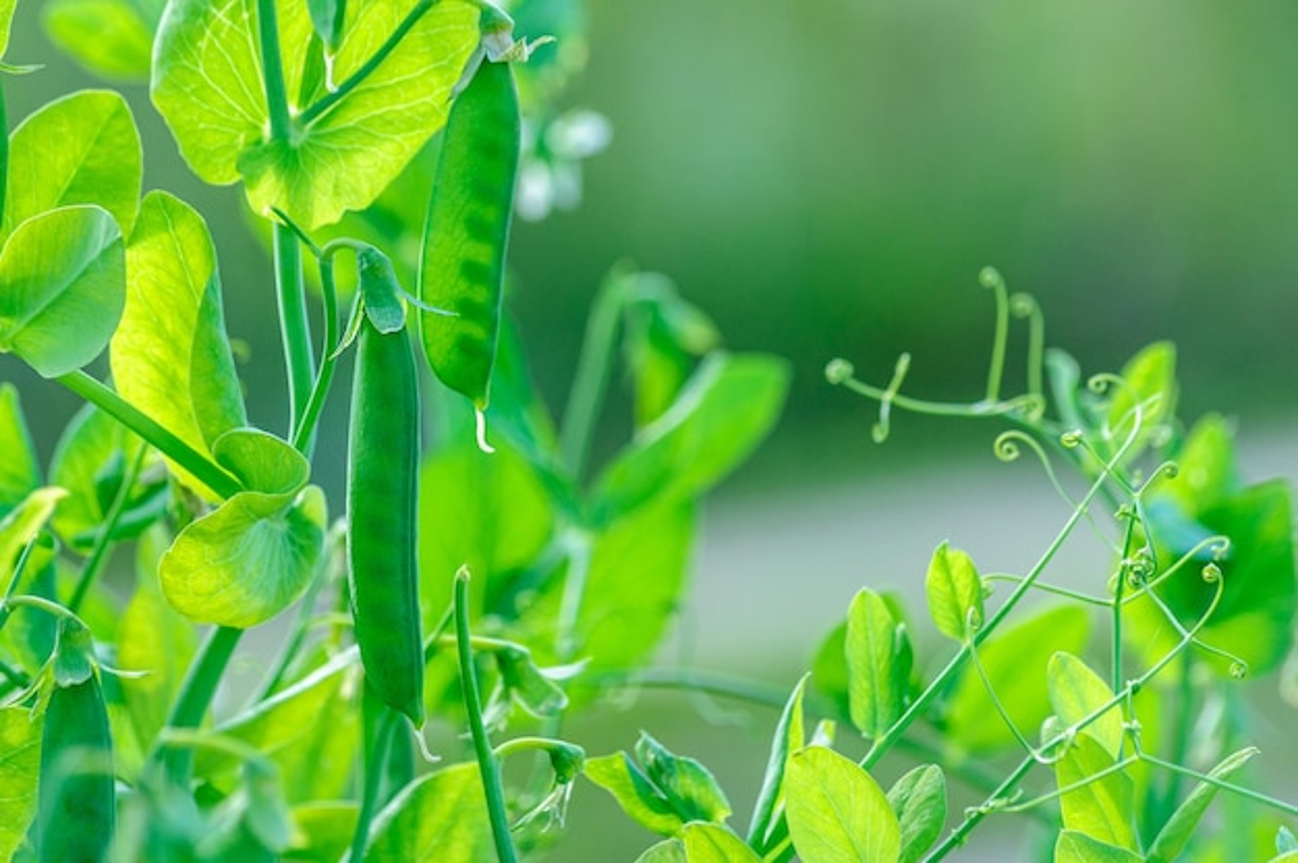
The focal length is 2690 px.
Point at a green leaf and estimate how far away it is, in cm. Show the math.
Pixel: (177, 328)
Endpoints: (158, 191), (195, 486)
Size in the image = √((195 − 158)² + (486 − 191)²) = 297 px
Physical size ≈ 5.2 cm
Distance from the camera = focal length × physical size / size in the image = 2690 × 5.2 / 297 = 47.1 cm
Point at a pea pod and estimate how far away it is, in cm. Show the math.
Pixel: (384, 517)
Endpoints: (368, 318), (392, 708)
Size in the image = √((392 − 368)² + (708 − 318)²) = 391 px
Physical size ≈ 6.5 cm
Distance from the camera = focal length × physical size / size in the image = 2690 × 6.5 / 391 = 44.7 cm
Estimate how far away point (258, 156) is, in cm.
46.9
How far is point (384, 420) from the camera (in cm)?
44.4
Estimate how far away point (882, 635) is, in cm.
48.0
